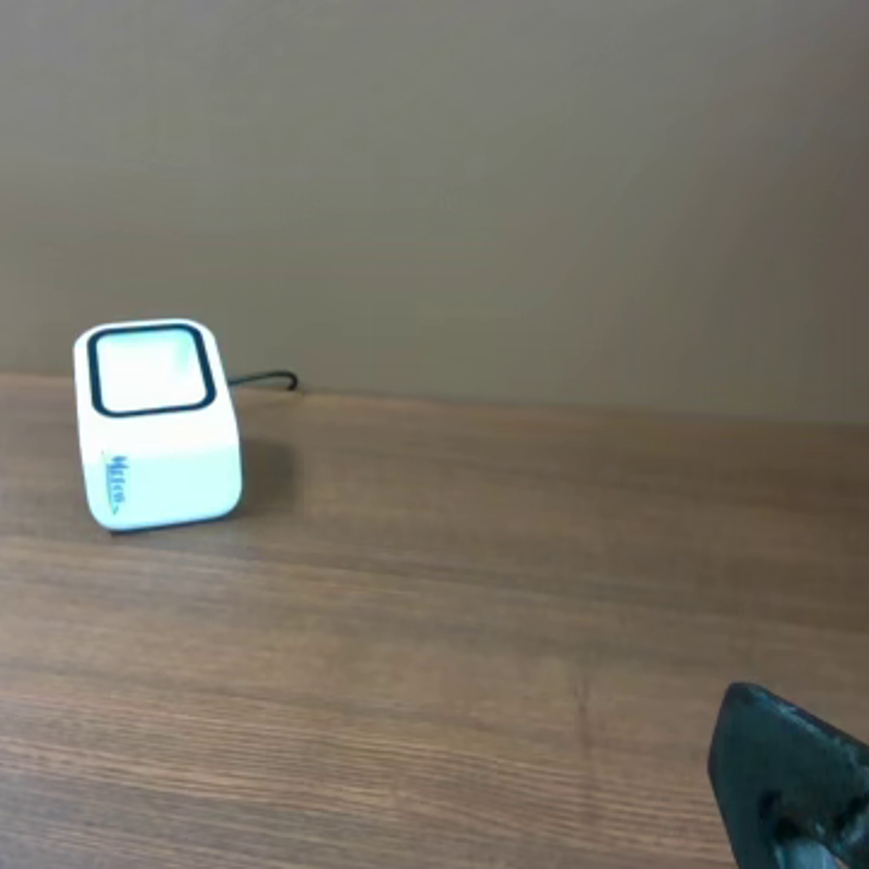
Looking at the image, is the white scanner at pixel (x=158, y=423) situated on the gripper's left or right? Left, as far as I can tell.
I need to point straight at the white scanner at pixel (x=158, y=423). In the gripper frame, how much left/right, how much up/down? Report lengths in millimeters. Go 104 millimeters left and 111 millimeters down.
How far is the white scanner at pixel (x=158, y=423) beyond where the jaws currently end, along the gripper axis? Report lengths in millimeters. Around 339 millimeters forward.
